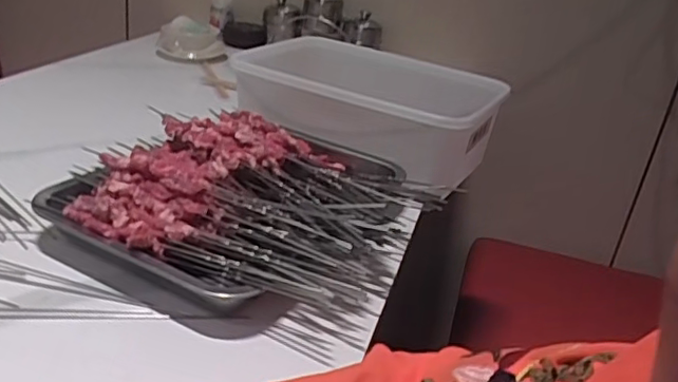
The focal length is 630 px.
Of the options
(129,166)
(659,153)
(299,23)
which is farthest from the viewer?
(299,23)

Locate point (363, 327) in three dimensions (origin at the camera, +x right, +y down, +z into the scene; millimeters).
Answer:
(22, 119, 548)

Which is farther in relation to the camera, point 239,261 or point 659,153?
point 659,153

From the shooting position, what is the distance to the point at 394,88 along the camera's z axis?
1.137 m

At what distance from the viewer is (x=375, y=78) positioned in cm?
112.4

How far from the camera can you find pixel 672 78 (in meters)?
1.181

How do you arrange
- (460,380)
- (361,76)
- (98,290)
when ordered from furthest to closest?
(361,76)
(98,290)
(460,380)

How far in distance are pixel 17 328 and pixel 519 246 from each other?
4.008 ft

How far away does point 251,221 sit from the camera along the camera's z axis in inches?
22.69

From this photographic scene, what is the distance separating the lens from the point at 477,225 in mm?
1417

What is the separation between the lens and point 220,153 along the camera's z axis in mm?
640

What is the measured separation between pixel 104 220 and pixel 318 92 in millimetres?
355

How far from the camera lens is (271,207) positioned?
58.9cm

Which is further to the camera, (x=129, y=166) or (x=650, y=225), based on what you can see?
(x=650, y=225)

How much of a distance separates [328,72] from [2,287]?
2.400ft

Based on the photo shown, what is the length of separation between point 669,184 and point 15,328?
1.314m

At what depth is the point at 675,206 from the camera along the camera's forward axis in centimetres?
142.6

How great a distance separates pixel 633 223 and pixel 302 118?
865 millimetres

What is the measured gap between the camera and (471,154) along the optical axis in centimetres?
85.4

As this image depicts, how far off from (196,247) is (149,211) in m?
0.074

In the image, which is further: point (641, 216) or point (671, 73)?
point (641, 216)

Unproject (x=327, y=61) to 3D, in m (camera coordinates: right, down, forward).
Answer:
(-0.020, -0.231, 1.119)

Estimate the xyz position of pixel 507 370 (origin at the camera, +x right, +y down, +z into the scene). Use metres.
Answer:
(0.085, 0.091, 0.317)
